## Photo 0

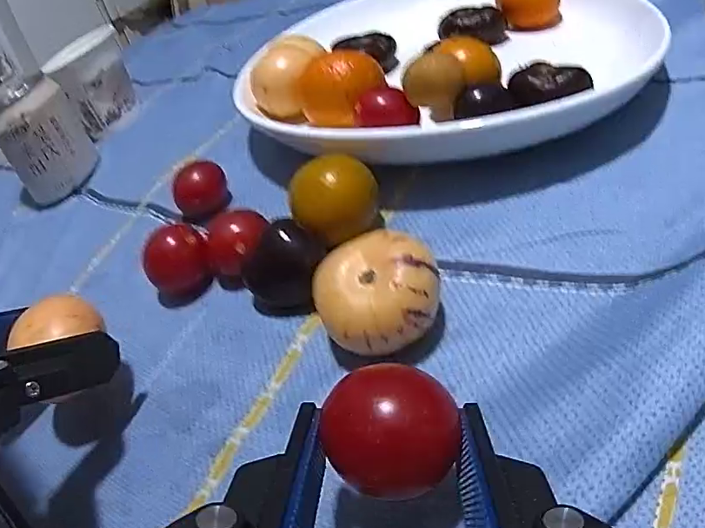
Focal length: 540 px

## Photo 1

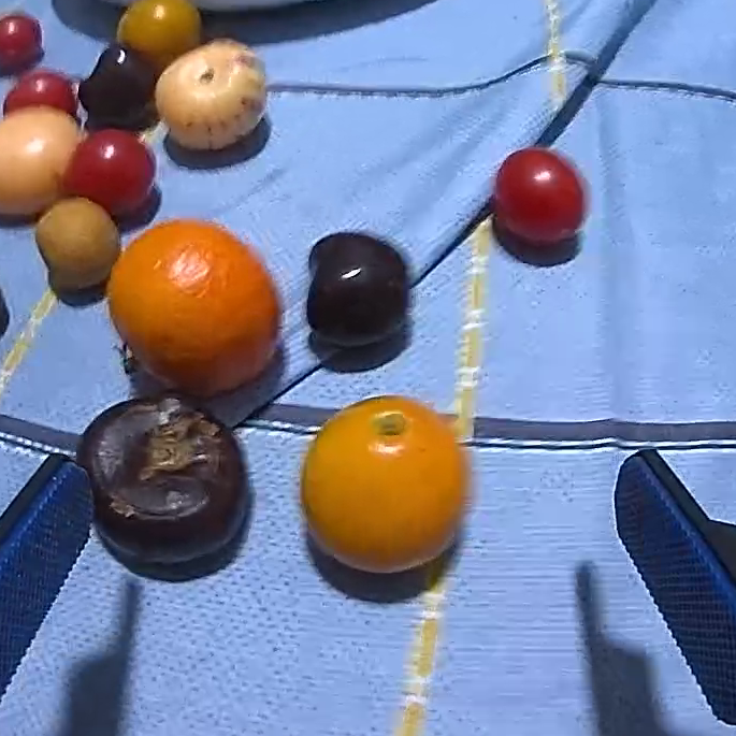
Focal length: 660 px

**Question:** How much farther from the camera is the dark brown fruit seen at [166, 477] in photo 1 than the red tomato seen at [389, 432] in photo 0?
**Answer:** 3.4 cm

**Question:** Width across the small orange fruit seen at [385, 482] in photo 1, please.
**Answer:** around 3.4 cm

